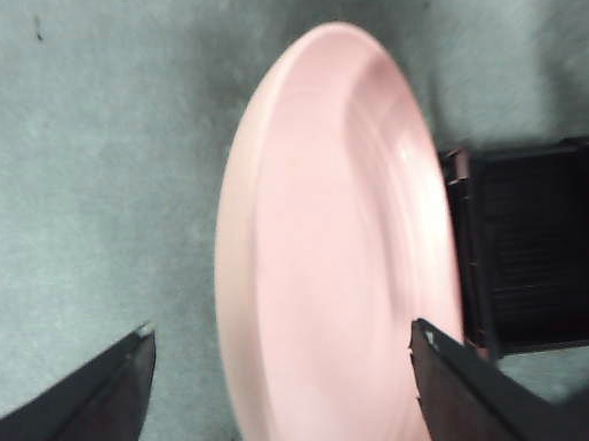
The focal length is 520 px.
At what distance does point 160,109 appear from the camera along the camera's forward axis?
31.1 centimetres

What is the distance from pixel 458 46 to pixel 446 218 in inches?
4.43

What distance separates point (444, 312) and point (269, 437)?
0.517ft

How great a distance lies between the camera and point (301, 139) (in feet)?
0.685

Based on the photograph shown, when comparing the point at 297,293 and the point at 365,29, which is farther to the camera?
the point at 365,29

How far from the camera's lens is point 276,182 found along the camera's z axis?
192mm

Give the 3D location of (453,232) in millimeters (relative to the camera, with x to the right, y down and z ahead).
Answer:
(84, 6, 276)

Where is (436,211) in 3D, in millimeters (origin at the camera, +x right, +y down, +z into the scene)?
(73, -4, 270)

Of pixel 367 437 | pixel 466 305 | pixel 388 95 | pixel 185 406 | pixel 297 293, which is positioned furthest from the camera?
pixel 185 406

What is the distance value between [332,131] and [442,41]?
0.412ft

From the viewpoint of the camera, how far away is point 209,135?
0.310 m

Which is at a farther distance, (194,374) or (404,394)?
(194,374)

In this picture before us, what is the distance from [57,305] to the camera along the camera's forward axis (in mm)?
306

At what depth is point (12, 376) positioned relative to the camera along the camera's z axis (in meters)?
0.305

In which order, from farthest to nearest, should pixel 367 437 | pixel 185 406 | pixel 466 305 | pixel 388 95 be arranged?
pixel 185 406 → pixel 466 305 → pixel 388 95 → pixel 367 437

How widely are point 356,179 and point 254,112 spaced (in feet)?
0.348

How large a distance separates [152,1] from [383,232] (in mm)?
198

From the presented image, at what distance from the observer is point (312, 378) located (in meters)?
0.206

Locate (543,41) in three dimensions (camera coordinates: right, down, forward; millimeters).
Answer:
(148, -106, 311)

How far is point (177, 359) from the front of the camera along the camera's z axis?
30.5cm

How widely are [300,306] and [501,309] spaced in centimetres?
14.5

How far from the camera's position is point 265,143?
147 millimetres

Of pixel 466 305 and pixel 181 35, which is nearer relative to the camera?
pixel 466 305
